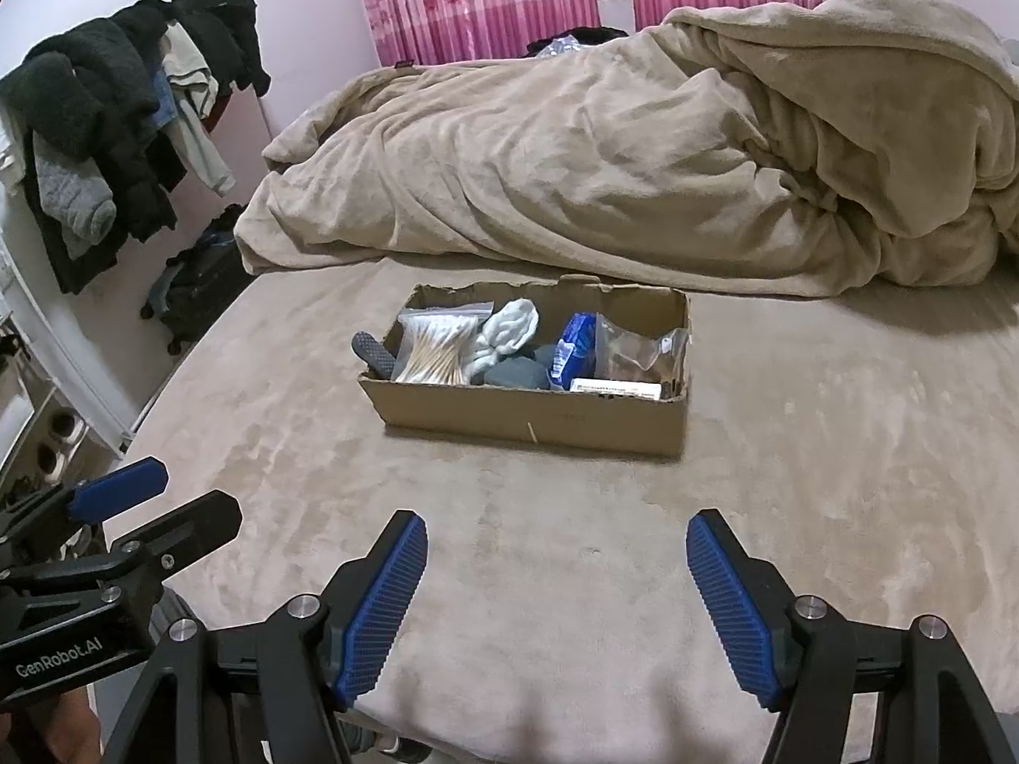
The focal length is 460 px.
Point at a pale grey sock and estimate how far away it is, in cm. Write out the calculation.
Location: (508, 328)
Endpoints: (463, 371), (535, 306)
Apparent size = √((535 − 463)² + (371 − 306)²) = 97 px
Actual size ≈ 8.0 cm
Depth = focal length × actual size / apparent size = 460 × 8.0 / 97 = 37.9 cm
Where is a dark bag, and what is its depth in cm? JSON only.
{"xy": [194, 288], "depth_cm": 109.5}
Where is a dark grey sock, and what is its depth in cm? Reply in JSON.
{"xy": [515, 376], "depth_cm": 34.1}
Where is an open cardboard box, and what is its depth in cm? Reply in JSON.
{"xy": [534, 417], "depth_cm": 32.8}
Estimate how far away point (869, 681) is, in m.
0.06
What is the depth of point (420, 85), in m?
0.67
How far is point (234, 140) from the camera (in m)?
1.29
